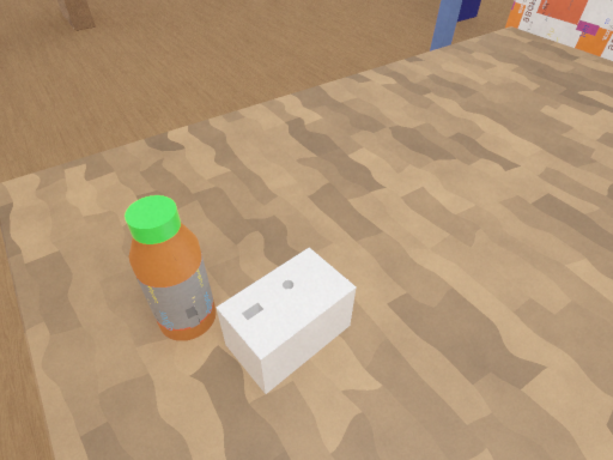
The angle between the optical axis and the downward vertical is 45 degrees.
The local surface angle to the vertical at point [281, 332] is 89 degrees.
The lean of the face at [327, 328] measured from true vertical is 0 degrees.
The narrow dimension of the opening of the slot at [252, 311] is 0.7 cm.
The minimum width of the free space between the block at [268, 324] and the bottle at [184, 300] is 2.0 cm.
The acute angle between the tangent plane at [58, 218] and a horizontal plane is 0 degrees.
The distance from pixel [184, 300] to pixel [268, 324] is 6.2 cm.
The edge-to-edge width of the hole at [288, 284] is 0.8 cm.
